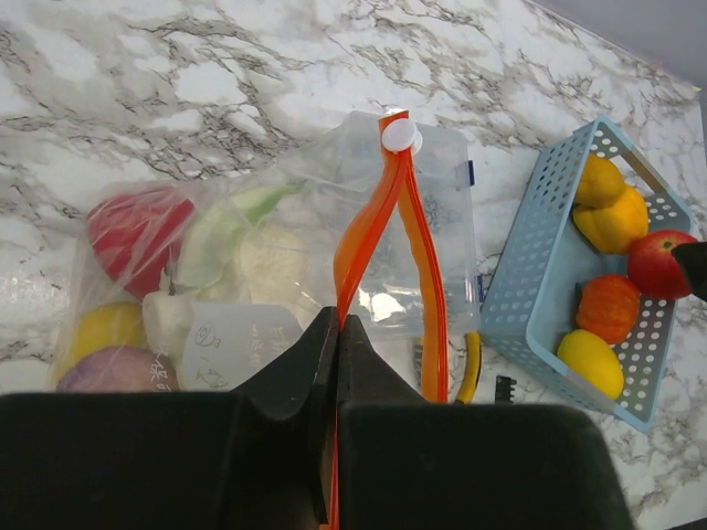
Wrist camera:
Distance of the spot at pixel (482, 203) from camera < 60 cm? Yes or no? yes
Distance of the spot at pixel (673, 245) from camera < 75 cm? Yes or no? yes
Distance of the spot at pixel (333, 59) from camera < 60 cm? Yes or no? yes
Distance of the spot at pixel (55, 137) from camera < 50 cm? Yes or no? yes
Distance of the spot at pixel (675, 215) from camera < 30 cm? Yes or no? no
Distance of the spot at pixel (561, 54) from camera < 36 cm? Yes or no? no
